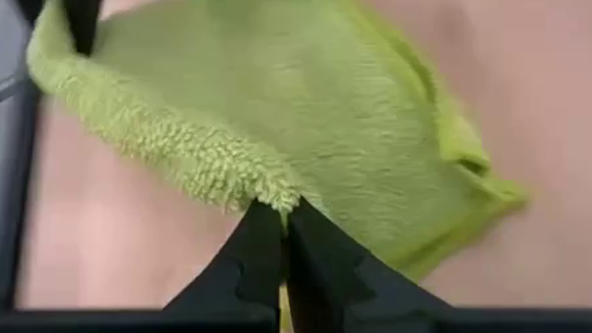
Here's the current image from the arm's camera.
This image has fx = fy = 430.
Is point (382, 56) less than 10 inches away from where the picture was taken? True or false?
true
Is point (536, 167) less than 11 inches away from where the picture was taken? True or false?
true
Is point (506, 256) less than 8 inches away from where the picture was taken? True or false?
true
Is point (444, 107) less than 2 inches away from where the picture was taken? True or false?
false
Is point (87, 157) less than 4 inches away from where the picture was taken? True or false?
false
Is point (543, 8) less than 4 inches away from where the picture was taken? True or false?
false
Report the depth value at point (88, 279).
The depth of point (88, 279) is 7.8 inches.
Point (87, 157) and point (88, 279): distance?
The Euclidean distance from point (87, 157) to point (88, 279) measures 2.6 inches.
